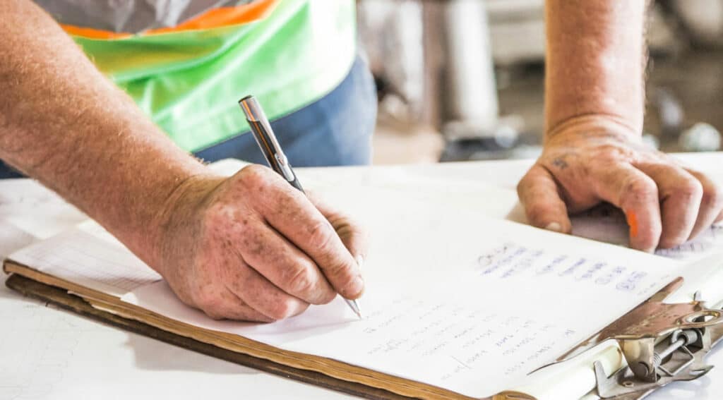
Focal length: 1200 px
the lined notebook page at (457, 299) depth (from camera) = 587 mm
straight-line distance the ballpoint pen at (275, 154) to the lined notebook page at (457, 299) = 118 mm
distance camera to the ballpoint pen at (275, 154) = 613 mm
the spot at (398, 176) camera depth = 818 mm
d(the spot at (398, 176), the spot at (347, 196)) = 88 mm
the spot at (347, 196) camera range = 737 mm
